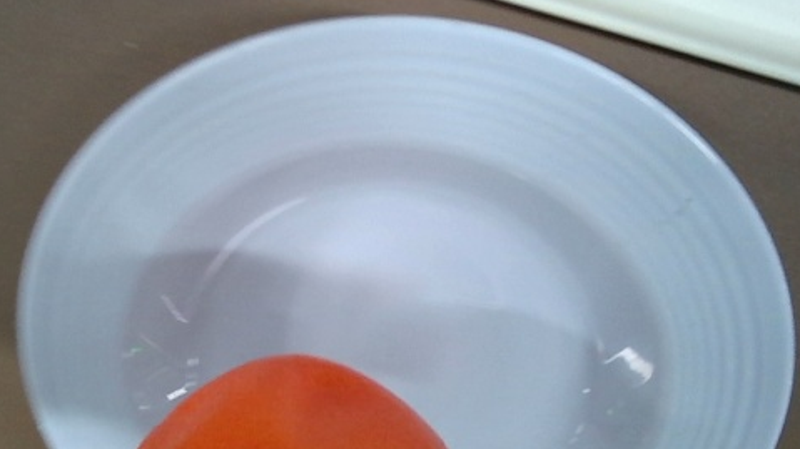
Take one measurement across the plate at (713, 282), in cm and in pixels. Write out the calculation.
Actual size ~ 20.6 cm
Edges: (37, 224), (793, 349)
Size in pixels = sqrt((793 - 37)**2 + (349 - 224)**2) = 766 px
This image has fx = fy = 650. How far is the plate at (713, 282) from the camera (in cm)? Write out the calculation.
Distance = focal length * actual size / size in pixels = 650 * 20.6 / 766 = 17.5 cm
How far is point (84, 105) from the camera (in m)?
0.19
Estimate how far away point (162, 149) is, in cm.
16.7
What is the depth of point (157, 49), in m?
0.18
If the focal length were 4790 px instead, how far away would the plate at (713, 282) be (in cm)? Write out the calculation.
Distance = focal length * actual size / size in pixels = 4790 * 20.6 / 766 = 128.8 cm
